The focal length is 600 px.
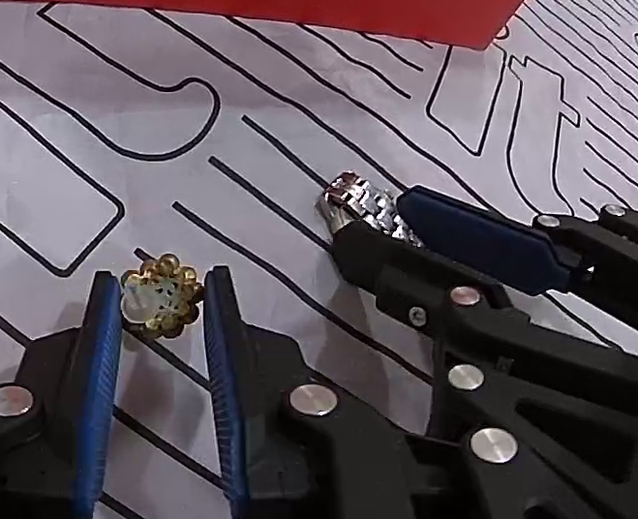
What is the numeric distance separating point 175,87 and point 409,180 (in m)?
0.084

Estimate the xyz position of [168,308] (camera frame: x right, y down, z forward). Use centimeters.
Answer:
(-3.2, 1.1, 12.8)

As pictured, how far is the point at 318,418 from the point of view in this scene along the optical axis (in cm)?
8.2

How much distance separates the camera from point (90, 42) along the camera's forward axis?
16.5 centimetres

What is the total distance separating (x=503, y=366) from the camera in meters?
0.118

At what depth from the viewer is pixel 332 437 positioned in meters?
0.079

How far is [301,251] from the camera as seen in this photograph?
0.562 ft

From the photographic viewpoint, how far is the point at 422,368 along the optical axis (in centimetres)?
17.5

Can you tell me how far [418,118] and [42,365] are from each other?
166 mm

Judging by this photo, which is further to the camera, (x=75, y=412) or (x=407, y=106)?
(x=407, y=106)

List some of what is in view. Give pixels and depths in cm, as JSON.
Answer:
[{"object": "small gold flower-shaped ornament", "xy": [157, 300], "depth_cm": 12.7}]

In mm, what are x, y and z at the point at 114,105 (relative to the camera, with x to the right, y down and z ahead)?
(-59, -44, 160)

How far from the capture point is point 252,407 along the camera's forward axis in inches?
3.39

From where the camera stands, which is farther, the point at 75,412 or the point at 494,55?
the point at 494,55

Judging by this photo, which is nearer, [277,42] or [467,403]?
[467,403]

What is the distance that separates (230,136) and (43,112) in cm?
5.6

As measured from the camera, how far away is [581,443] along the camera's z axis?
0.320ft
